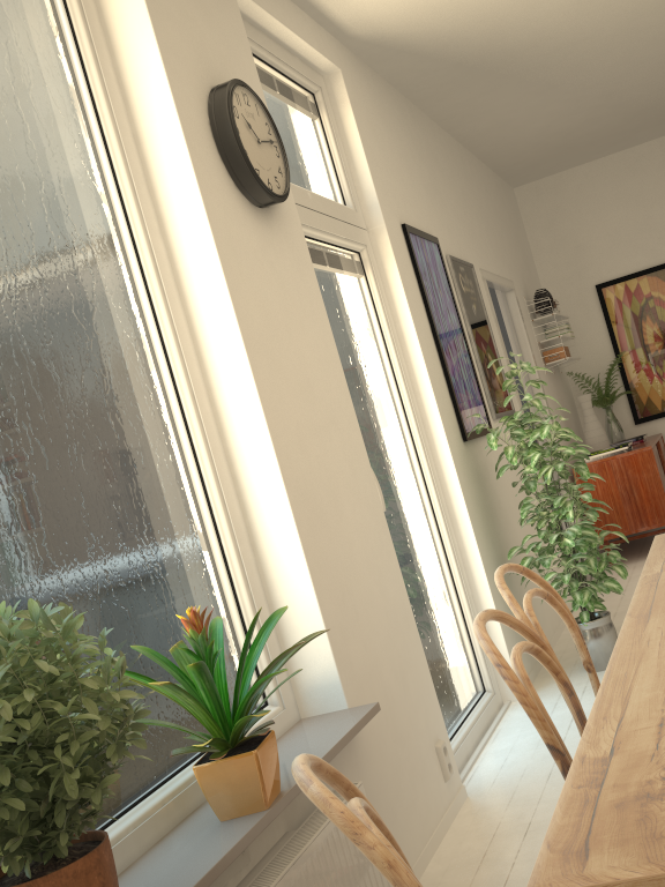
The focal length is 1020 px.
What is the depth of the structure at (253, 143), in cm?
302.2
